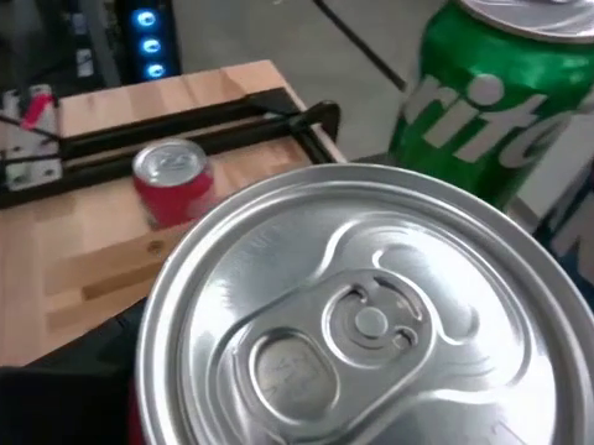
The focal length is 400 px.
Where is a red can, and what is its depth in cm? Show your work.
Position in the image: (173, 178)
Endpoints: (140, 194), (210, 168)
Apparent span = √((210 - 140)² + (194 - 168)²) = 75 px
Actual span ≈ 5.8 cm
Distance from the camera = focal length · actual span / apparent span = 400 · 5.8 / 75 = 30.9 cm
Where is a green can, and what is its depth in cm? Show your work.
Position in the image: (510, 61)
Endpoints: (420, 50), (572, 113)
Apparent span = √((572 - 420)² + (113 - 50)²) = 165 px
Actual span ≈ 5.9 cm
Distance from the camera = focal length · actual span / apparent span = 400 · 5.9 / 165 = 14.3 cm
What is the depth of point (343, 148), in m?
1.817
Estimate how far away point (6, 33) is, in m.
2.052
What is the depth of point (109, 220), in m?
0.435
